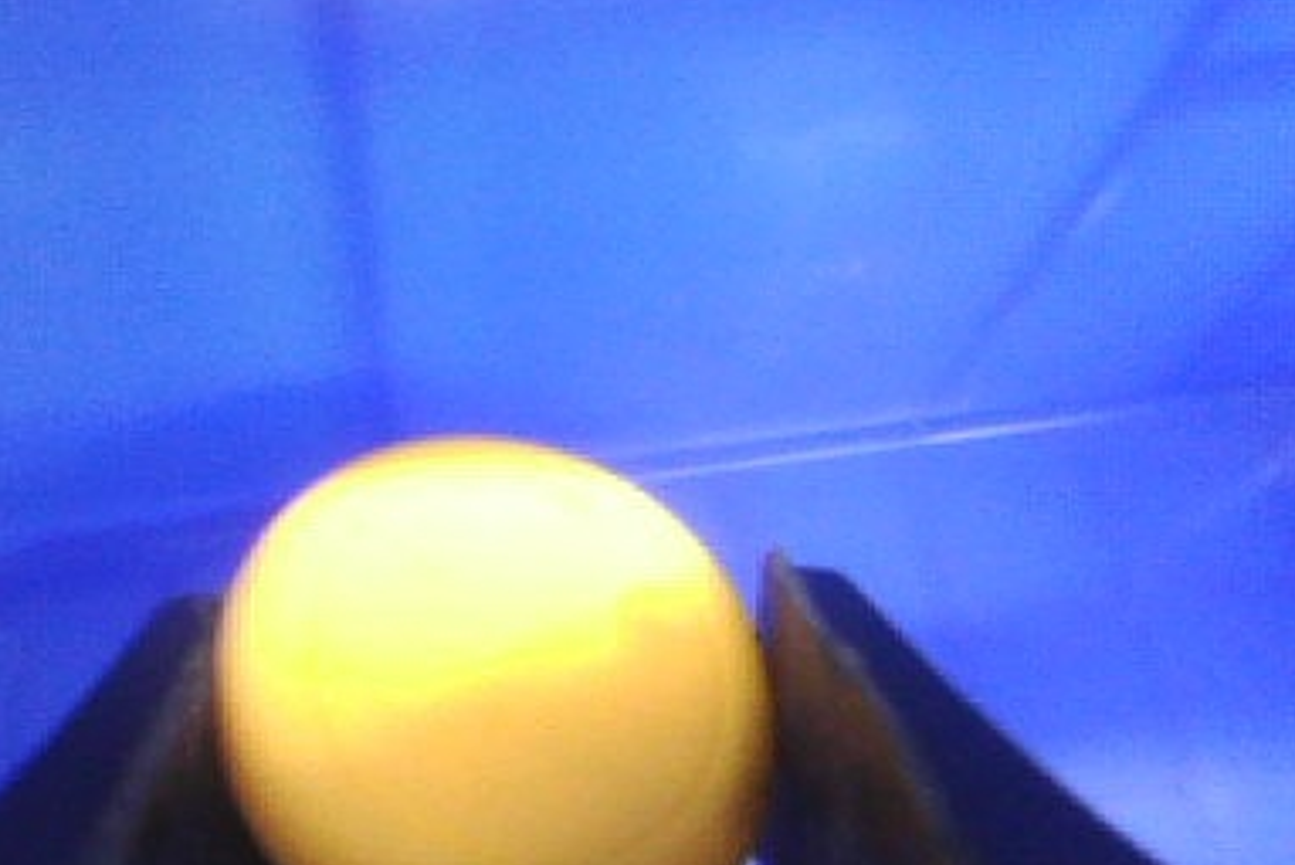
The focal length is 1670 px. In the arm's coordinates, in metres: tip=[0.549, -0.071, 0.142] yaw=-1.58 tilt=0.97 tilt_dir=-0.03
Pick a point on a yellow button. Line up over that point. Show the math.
Yellow button: at (493, 683)
Going straight down, the gripper lands at: (514, 715)
Offset right in the image ≈ -0.002 m
Offset up in the image ≈ -0.001 m
Image right, in the arm's axes = (cos(yaw), sin(yaw)) = (cos(-1.58), sin(-1.58)) = (-0.009, -1.000)
Image up, in the arm's axes = (-sin(yaw), cos(yaw)) = (1.000, -0.009)
Move = offset right × image right + offset up × image up = -0.002 × (-0.009, -1.000) + (-0.001) × (1.000, -0.009) = (-0.001, 0.002) m
Goal = tip + move = (0.549, -0.071) + (-0.001, 0.002) = (0.548, -0.069) m
Distance to move = √((-0.001)² + 0.002²) = 0.002 m
Lined up before moving (within 0.02 m)? 0.002 < 0.02, so yes
